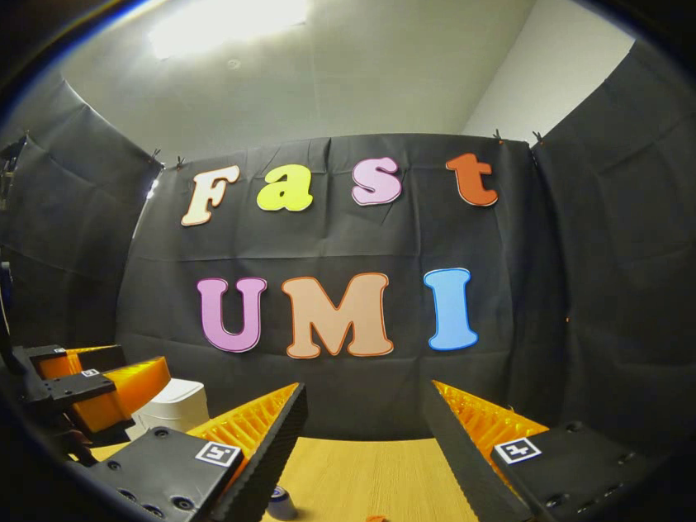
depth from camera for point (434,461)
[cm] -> Approx. 53.8 centimeters.
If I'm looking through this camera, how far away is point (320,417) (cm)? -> Approx. 75.0 centimeters.
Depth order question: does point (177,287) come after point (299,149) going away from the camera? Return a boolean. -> False
